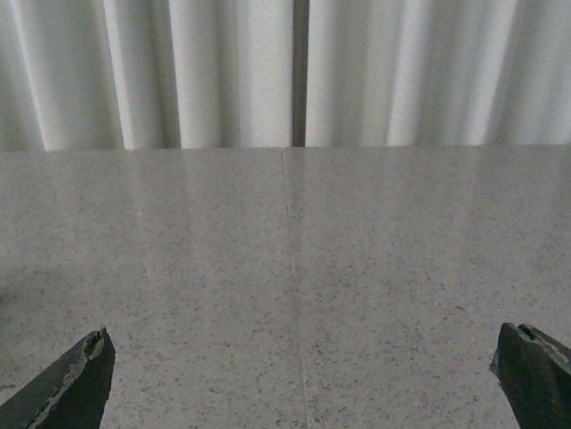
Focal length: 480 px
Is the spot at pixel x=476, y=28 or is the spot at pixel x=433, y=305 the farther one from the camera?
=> It would be the spot at pixel x=476, y=28.
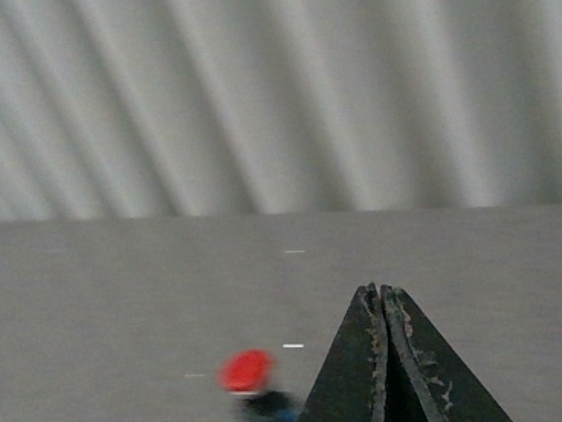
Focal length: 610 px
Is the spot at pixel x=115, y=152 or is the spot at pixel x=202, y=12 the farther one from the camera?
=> It would be the spot at pixel x=115, y=152.
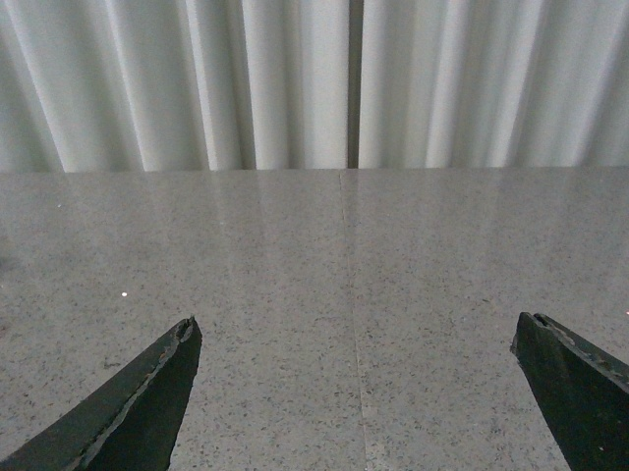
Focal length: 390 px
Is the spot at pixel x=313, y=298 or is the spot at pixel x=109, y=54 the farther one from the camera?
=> It would be the spot at pixel x=109, y=54.
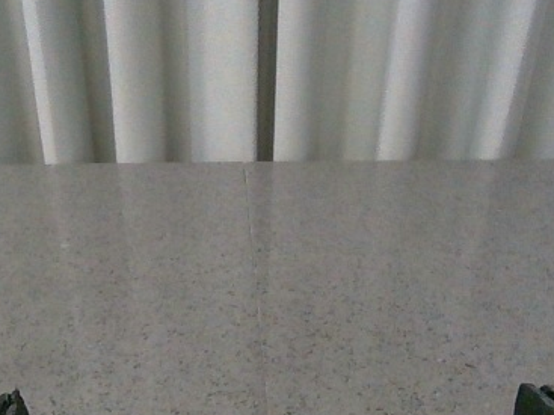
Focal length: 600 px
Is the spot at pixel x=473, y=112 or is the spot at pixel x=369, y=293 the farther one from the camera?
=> It would be the spot at pixel x=473, y=112.
